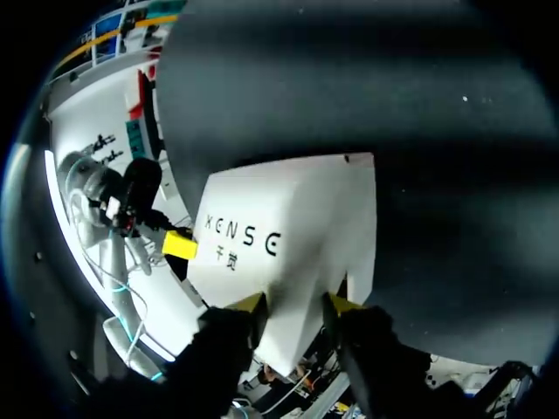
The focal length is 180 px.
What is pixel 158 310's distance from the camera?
2448 mm

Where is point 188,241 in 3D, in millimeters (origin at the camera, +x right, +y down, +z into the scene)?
(-124, 20, 192)

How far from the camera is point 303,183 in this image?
117mm

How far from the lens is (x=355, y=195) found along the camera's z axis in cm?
11.3

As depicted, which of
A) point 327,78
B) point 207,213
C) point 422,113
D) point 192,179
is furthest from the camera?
point 192,179

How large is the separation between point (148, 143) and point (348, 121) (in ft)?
4.42

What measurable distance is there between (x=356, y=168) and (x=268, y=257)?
3.31 inches

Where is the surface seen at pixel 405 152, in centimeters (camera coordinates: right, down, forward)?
(7.6, -4.8, 9.8)

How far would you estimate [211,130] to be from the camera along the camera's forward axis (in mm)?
244

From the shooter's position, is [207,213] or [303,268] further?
[207,213]

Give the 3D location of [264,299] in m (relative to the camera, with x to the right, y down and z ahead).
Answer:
(-0.018, 0.049, 0.111)

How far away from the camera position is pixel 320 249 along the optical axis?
0.341 ft

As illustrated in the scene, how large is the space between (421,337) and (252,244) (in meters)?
0.23

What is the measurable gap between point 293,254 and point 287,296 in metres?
0.03

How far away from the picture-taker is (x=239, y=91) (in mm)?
166

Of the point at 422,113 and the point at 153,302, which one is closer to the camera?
the point at 422,113

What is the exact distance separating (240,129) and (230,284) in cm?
17.8

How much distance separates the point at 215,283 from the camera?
16.7 cm

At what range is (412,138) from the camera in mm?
90

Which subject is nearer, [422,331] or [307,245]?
[307,245]

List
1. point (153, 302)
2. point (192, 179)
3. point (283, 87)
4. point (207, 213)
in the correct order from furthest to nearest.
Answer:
1. point (153, 302)
2. point (192, 179)
3. point (207, 213)
4. point (283, 87)

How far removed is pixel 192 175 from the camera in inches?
15.82

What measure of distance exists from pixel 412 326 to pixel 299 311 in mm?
163
